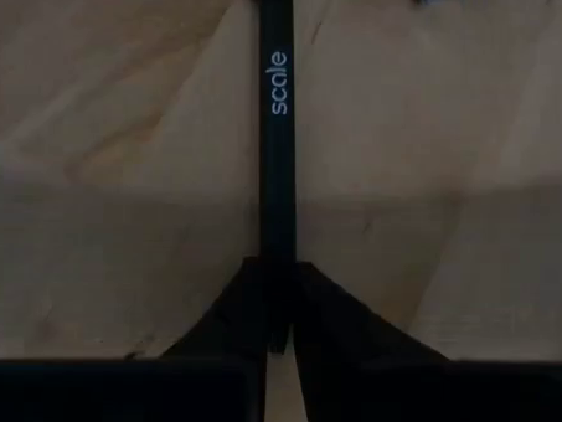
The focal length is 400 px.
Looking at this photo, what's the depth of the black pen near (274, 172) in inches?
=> About 3.5 inches.
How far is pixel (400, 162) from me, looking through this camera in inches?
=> About 3.8 inches.
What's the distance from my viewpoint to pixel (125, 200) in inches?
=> About 3.2 inches.
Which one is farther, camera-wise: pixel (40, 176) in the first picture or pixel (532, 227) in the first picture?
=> Pixel (532, 227) in the first picture.
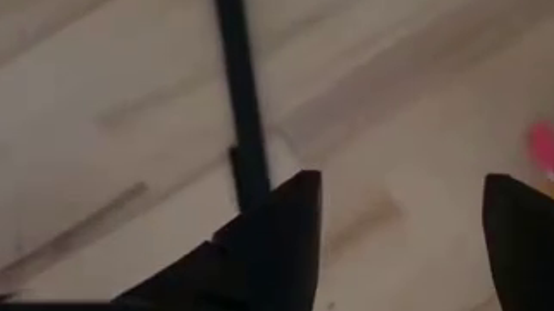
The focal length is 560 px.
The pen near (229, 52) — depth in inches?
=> About 7.8 inches.
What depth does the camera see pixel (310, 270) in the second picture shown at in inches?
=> About 3.7 inches.
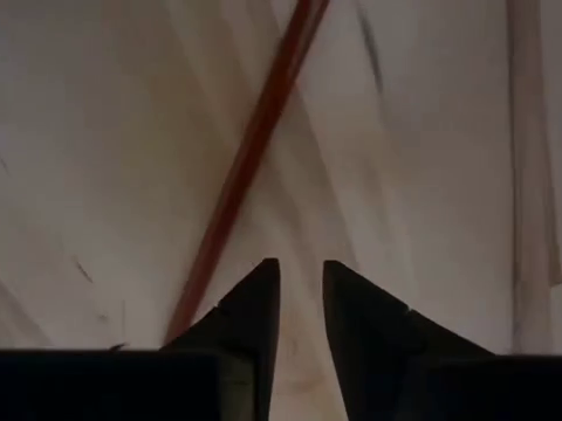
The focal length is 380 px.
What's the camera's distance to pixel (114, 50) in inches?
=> About 3.9 inches.
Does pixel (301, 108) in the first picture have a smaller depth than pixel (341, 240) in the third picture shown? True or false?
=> True.
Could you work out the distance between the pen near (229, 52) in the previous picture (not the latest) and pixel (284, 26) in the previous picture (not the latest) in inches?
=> About 0.9 inches.
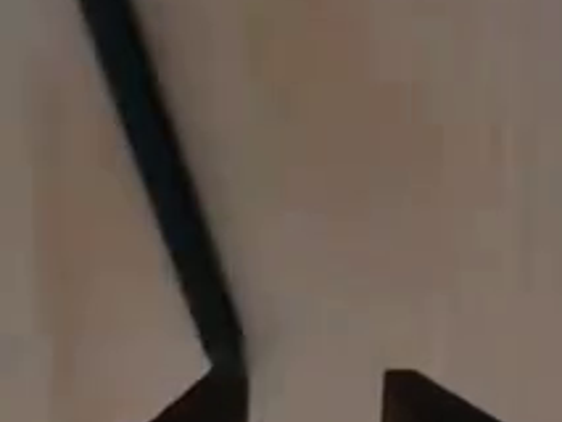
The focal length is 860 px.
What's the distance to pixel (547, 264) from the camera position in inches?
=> About 7.8 inches.
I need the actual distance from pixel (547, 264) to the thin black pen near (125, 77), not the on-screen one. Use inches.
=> About 4.1 inches.
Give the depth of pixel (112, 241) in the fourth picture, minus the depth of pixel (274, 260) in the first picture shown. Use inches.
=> 3.9 inches.
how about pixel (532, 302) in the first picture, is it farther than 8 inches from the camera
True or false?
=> False.
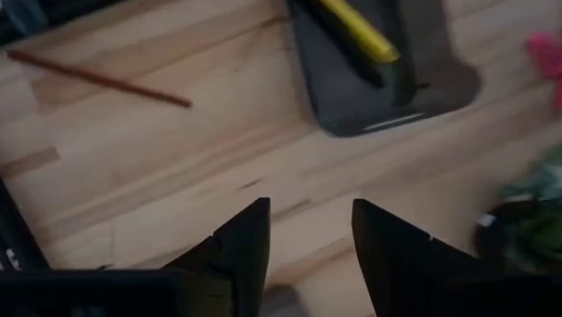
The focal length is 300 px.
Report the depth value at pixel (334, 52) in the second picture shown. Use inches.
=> About 8.1 inches.
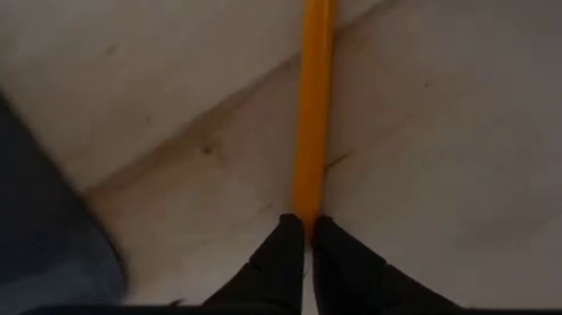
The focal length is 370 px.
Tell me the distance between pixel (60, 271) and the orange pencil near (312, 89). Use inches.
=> About 4.2 inches.
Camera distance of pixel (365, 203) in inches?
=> About 4.3 inches.
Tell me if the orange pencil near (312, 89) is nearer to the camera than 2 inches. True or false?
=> False.
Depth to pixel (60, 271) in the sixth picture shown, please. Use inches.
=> About 4.9 inches.
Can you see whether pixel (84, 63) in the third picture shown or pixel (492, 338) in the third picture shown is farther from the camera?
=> Pixel (492, 338) in the third picture shown.
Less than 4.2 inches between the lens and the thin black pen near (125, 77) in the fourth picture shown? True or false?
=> False.
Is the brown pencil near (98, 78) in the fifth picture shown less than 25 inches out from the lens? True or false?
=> True.
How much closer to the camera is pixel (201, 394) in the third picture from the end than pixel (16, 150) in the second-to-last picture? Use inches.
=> 7.2 inches.
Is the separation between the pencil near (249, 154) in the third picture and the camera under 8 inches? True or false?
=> True.
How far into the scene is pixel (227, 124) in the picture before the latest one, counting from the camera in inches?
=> About 11.6 inches.
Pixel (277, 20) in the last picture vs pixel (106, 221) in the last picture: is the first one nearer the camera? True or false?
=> True.
